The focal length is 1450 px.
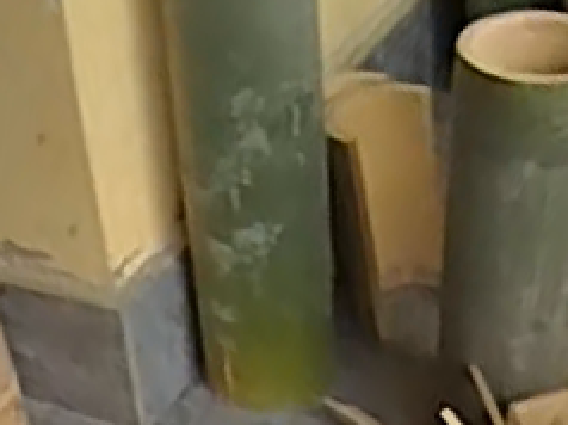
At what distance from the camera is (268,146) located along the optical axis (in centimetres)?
87.6

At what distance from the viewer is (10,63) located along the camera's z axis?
2.849ft

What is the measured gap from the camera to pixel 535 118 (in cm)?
75.1

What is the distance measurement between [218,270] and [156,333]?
69 mm

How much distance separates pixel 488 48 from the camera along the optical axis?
0.77 m

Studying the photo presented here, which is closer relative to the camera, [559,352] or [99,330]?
[559,352]

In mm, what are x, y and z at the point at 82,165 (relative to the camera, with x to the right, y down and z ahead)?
(-123, -28, 883)

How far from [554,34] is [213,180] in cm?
22.9

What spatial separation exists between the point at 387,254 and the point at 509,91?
29.6 centimetres

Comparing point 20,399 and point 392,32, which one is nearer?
point 20,399

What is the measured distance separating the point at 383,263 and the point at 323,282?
0.316 ft

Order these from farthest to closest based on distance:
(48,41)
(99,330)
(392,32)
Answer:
(392,32), (99,330), (48,41)

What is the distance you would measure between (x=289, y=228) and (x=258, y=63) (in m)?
0.12

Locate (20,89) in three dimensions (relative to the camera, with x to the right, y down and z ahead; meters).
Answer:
(-0.159, -0.074, 0.873)

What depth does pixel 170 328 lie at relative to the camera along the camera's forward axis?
3.190 ft

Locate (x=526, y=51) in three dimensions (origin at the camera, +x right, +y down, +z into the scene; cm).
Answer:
(12.6, -8.3, 76.6)

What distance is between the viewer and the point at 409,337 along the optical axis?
3.387ft

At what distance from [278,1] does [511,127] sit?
16.3 centimetres

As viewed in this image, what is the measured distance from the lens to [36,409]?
98.7cm

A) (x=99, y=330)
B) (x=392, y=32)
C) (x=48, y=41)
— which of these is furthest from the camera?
(x=392, y=32)

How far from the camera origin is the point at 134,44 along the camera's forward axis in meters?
0.89

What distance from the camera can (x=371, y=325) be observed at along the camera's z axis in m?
1.03

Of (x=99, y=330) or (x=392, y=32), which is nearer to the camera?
(x=99, y=330)
